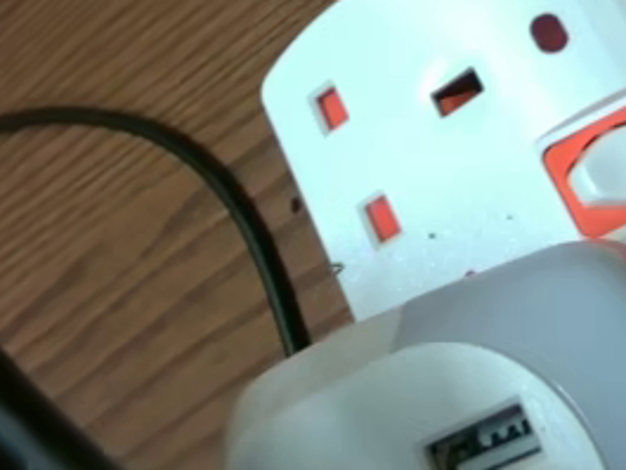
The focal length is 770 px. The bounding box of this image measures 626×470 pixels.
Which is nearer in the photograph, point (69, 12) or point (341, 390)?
point (341, 390)

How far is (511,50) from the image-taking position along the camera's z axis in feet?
0.378

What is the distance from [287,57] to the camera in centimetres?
14.1

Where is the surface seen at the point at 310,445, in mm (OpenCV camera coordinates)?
(0, 26, 98)

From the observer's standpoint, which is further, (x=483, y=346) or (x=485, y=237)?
(x=485, y=237)

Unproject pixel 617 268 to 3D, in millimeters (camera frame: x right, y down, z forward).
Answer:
(34, 4, 83)

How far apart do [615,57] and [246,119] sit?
3.66 inches

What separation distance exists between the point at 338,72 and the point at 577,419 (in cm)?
7.8

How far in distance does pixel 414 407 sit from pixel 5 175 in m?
0.179

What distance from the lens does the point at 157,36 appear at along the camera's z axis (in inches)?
7.76

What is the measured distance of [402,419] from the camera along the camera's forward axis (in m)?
0.089

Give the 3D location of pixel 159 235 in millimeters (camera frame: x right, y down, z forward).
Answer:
(-37, -1, 196)

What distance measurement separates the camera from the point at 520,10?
0.115 metres

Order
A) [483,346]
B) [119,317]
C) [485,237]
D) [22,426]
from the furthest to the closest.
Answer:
[119,317], [485,237], [483,346], [22,426]

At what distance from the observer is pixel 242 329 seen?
0.181 m

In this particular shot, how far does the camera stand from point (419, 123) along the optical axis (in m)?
0.125

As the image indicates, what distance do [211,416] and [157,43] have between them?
9.3cm

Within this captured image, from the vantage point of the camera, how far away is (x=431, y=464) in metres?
0.087

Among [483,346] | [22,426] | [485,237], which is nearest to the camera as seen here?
[22,426]

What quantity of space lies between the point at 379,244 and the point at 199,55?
3.30 inches

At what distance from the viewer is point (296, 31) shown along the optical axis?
0.171 metres

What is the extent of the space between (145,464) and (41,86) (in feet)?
0.353

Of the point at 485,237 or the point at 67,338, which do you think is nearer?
the point at 485,237
